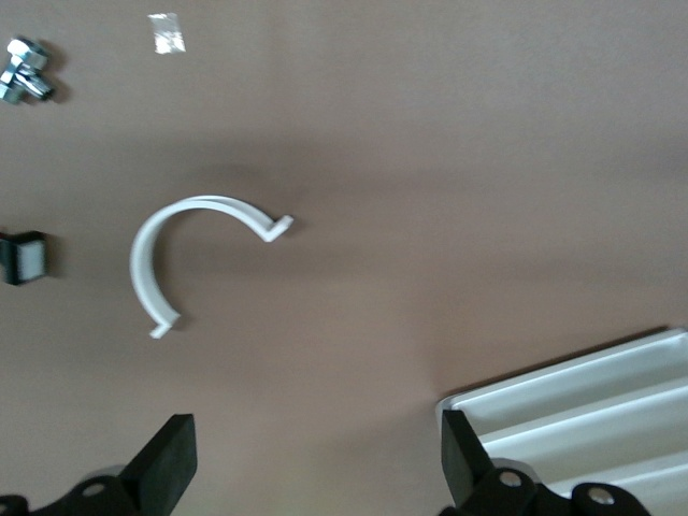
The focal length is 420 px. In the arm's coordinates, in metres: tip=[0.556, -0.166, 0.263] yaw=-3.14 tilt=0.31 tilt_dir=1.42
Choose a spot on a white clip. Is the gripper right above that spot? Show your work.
White clip: at (144, 258)
Where the gripper would land: (349, 222)
Gap right in the picture ~ -0.208 m
Gap up in the picture ~ -0.033 m
Picture right, in the arm's axes = (cos(yaw), sin(yaw)) = (cos(-3.14), sin(-3.14)) = (-1.000, -0.002)
Picture up, in the arm's axes = (-sin(yaw), cos(yaw)) = (0.002, -1.000)
Move = gap right * picture right + gap up * picture up = -0.208 * (-1.000, -0.002) + (-0.033) * (0.002, -1.000) = (0.208, 0.033) m
Goal = tip + move = (0.556, -0.166) + (0.208, 0.033) = (0.764, -0.133) m
Distance to move = sqrt(0.208**2 + 0.033**2) = 0.211 m
Lined up (within 0.02 m)? 0.211 >= 0.02, so no
